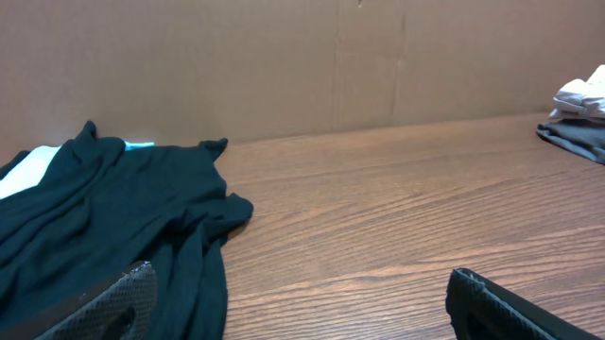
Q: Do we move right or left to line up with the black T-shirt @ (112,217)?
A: Left, no doubt.
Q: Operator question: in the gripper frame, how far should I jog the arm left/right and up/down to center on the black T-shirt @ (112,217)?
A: It's 23.8 cm to the left and 14.8 cm down in the gripper's frame.
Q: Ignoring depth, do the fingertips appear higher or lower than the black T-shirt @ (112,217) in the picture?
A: In the picture, the fingertips appear lower than the black T-shirt @ (112,217).
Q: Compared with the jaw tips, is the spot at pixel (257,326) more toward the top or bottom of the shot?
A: The spot at pixel (257,326) is closer to the bottom edge than the jaw tips.
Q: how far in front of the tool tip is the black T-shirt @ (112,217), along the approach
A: I'd say 24.5 cm.
